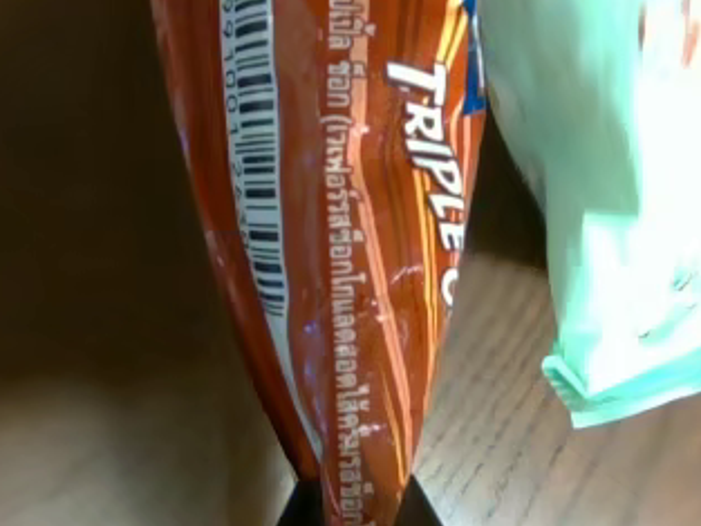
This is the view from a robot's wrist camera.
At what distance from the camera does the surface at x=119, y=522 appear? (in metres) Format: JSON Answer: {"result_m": 0.119}
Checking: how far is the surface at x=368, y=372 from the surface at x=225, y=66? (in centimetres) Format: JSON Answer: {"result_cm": 3.2}
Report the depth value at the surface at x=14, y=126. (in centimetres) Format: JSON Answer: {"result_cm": 10.5}
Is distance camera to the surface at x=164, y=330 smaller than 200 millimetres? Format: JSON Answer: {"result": true}
